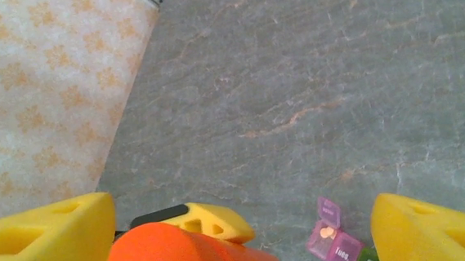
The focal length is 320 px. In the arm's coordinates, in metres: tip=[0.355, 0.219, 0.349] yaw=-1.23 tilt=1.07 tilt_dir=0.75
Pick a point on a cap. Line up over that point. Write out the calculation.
Cap: at (190, 258)
Where the gripper would land: (428, 239)
Gap right in the picture ≈ -0.026 m
Gap up in the picture ≈ -0.013 m
Picture right, in the arm's axes = (cos(yaw), sin(yaw)) = (cos(-1.23), sin(-1.23)) = (0.334, -0.942)
Picture up, in the arm's axes = (-sin(yaw), cos(yaw)) = (0.942, 0.334)
Move = gap right × picture right + gap up × picture up = -0.026 × (0.334, -0.942) + (-0.013) × (0.942, 0.334) = (-0.021, 0.020) m
Goal = tip + move = (0.355, 0.219) + (-0.021, 0.020) = (0.334, 0.239) m
Distance to move = √((-0.021)² + 0.020²) = 0.029 m
Lined up already (within 0.02 m)? 0.029 ≥ 0.02, so no
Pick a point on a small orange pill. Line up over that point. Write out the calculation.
Small orange pill: at (328, 232)
Where the gripper would land: (428, 239)
Gap right in the picture ≈ -0.105 m
Gap up in the picture ≈ 0.012 m
Picture right, in the arm's axes = (cos(yaw), sin(yaw)) = (cos(-1.23), sin(-1.23)) = (0.334, -0.942)
Picture up, in the arm's axes = (-sin(yaw), cos(yaw)) = (0.942, 0.334)
Move = gap right × picture right + gap up × picture up = -0.105 × (0.334, -0.942) + 0.012 × (0.942, 0.334) = (-0.024, 0.103) m
Goal = tip + move = (0.355, 0.219) + (-0.024, 0.103) = (0.331, 0.322) m
Distance to move = √((-0.024)² + 0.103²) = 0.106 m
Lined up already (within 0.02 m)? 0.106 ≥ 0.02, so no
